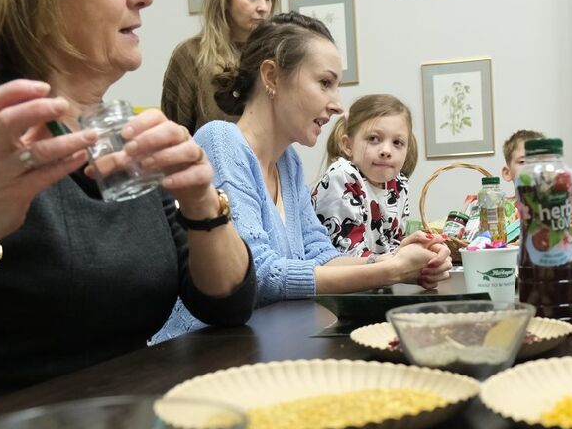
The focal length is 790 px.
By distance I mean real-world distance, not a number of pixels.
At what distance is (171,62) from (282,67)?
0.82 metres

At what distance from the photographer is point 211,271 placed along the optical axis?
4.26 ft

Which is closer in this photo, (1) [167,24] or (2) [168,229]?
(2) [168,229]

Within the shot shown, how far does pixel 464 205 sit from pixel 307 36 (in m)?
1.93

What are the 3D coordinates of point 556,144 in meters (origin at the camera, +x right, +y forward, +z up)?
(0.35, 1.00, 0.09)

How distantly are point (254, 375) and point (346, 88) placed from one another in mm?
3478

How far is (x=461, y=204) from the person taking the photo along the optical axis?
13.3ft

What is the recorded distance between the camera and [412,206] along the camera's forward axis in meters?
4.05

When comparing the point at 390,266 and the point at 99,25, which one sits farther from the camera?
the point at 390,266

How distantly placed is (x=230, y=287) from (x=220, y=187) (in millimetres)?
679

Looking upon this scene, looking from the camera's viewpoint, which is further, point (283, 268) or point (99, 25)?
point (283, 268)

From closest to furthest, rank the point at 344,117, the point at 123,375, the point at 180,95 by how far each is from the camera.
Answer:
the point at 123,375 → the point at 180,95 → the point at 344,117

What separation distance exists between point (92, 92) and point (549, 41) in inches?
119

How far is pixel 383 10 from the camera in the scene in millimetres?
4096

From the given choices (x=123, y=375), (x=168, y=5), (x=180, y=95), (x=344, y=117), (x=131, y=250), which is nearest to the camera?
(x=123, y=375)

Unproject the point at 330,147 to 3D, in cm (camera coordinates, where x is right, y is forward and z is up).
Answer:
(20, 354, 29)

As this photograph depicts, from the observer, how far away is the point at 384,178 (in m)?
3.22

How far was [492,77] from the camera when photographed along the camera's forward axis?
3.94 meters

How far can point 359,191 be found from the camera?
9.73 feet

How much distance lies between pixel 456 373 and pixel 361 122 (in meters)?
2.56

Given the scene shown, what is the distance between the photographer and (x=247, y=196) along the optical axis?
2.02 metres

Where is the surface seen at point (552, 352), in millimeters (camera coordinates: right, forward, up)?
(315, 897, -162)

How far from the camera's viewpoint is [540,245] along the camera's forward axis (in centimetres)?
102
